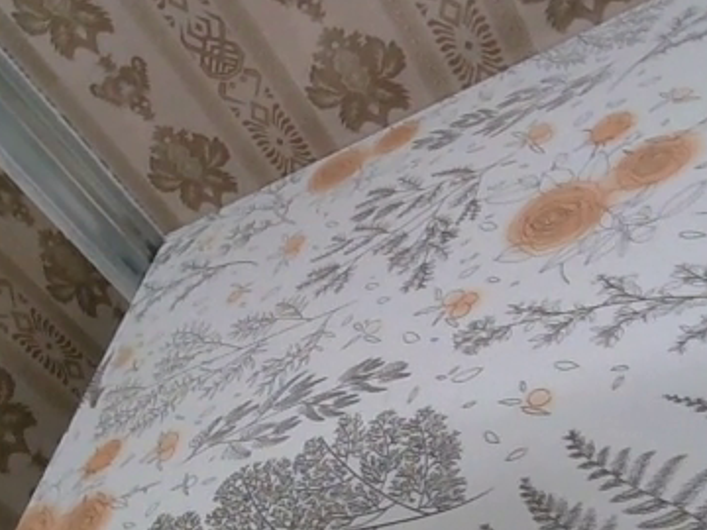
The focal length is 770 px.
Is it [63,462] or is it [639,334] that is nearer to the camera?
[639,334]

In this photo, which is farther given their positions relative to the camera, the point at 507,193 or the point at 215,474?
the point at 507,193

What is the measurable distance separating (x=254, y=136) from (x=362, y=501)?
33.6 centimetres

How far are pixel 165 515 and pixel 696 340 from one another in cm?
20.6

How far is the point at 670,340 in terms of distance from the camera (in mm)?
231

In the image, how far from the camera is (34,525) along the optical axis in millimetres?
348

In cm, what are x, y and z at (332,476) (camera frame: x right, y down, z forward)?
(-0.7, 7.4, 26.5)

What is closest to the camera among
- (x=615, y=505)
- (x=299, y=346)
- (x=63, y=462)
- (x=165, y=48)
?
(x=615, y=505)

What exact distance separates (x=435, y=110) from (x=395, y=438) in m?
0.242

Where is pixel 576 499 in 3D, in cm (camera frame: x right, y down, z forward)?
(6.1, 6.4, 20.7)

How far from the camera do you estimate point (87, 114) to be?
537 mm

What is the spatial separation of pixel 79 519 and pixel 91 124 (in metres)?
0.306

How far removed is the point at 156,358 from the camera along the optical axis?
40.9 centimetres

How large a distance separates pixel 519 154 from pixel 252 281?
0.154 metres

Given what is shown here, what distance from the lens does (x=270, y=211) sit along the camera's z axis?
0.474m

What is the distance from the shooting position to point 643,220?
0.279 meters

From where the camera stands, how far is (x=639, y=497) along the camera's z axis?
197mm

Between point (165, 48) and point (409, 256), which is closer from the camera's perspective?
point (409, 256)

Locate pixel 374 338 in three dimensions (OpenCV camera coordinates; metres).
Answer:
(0.008, 0.030, 0.313)

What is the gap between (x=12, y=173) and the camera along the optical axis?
52.1 centimetres

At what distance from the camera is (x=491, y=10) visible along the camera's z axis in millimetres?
457

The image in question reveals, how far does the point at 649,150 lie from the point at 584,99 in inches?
2.61

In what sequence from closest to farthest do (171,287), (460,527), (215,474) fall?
(460,527)
(215,474)
(171,287)
